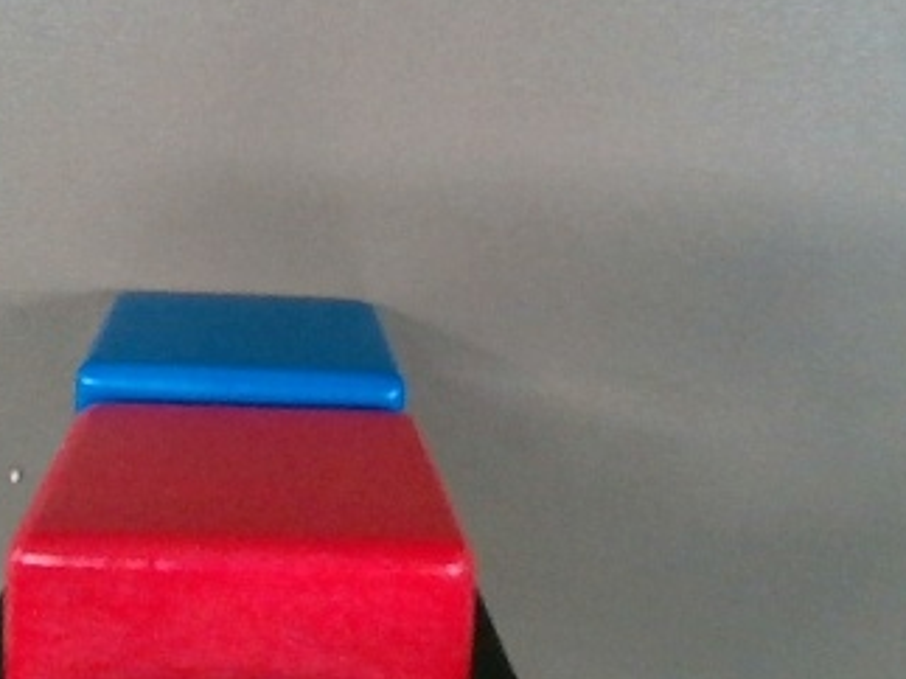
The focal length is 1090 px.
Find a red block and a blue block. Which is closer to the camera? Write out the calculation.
Red block: pixel (242, 646), depth ≈ 11.9 cm
Blue block: pixel (242, 354), depth ≈ 17.1 cm
Comparison: 11.9 < 17.1
Closer to the camera: red block
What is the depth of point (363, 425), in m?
0.16
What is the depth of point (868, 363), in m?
0.21
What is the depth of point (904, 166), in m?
0.21
